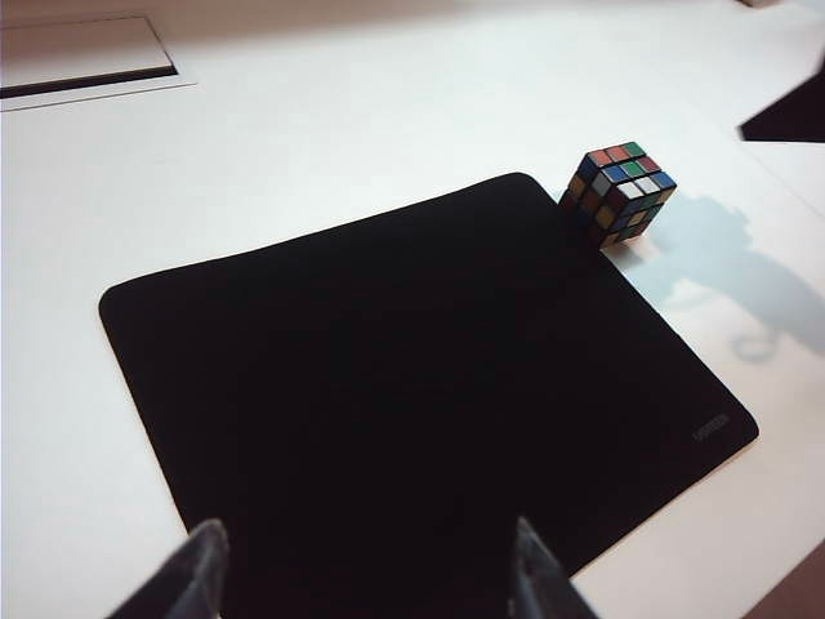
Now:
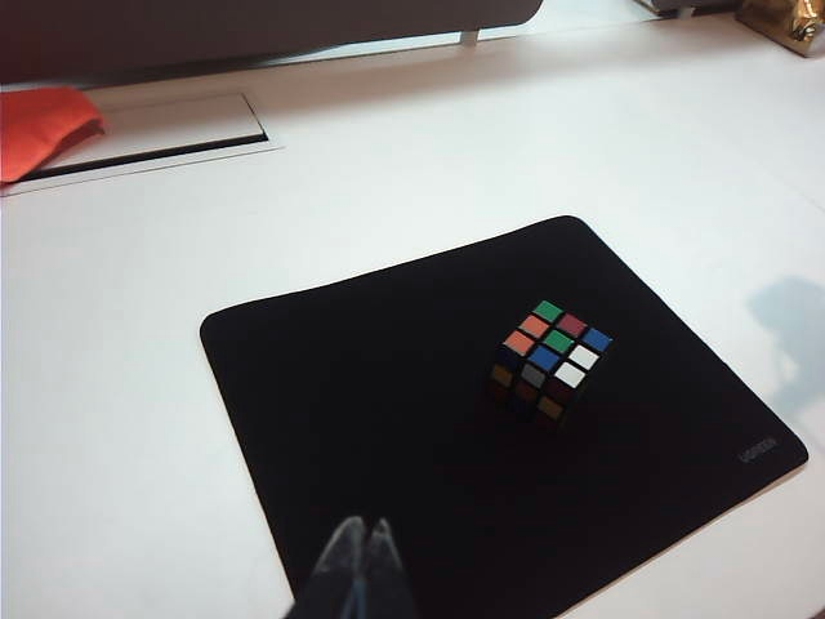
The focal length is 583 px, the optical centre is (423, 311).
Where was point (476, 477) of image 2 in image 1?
[424, 469]
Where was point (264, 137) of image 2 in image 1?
[173, 70]
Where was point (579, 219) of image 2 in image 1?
[528, 176]
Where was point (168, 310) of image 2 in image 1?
[59, 281]
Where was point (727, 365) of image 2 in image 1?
[679, 337]
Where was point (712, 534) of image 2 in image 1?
[665, 517]
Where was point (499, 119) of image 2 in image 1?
[443, 59]
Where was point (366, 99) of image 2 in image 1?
[294, 30]
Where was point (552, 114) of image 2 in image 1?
[500, 56]
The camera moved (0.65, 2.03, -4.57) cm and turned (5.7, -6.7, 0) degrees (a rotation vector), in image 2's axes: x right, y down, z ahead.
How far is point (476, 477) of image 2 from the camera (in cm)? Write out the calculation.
Match in image 1: (424, 469)
Lens distortion: small
Corrected for the turn = (424, 469) rotated by (-5.7, 6.7, 0) degrees = (494, 535)
Parallax in y = 535 − 477 = 58 px
Pixels from centre = 535 − 311 = 224 px
Depth = (focal length × move down − pixels from centre × move ahead) / parallax = (583 × 2.03 − 224 × (-4.57)) / 58 = (1183.49 − (-1023.68)) / 58 = 2207.17 / 58 = 38.1 cm
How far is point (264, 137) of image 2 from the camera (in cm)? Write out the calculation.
Match in image 1: (173, 70)
Lens distortion: small
Corrected for the turn = (173, 70) rotated by (-5.7, 6.7, 0) degrees = (257, 144)
Parallax in x = 257 − 264 = -7 px, too small to triangulate
Depth ≈ 60.5 cm
